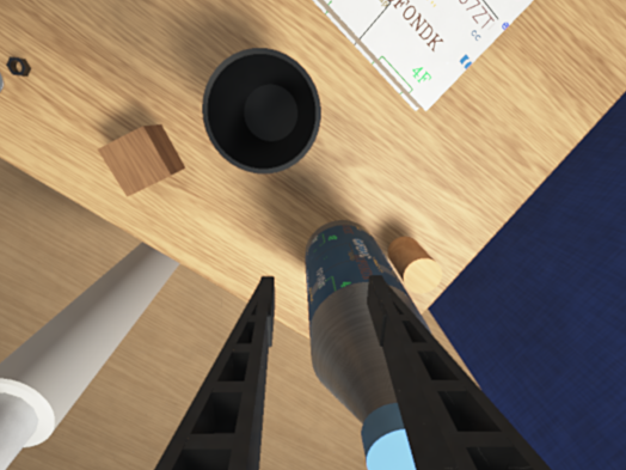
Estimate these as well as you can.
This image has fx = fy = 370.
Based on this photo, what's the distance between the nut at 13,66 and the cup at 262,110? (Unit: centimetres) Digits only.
19.3
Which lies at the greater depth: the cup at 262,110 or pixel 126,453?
pixel 126,453
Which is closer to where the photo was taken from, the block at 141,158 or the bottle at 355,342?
bottle
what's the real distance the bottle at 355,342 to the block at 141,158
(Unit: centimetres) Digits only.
20.3
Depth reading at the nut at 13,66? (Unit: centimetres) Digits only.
27.3
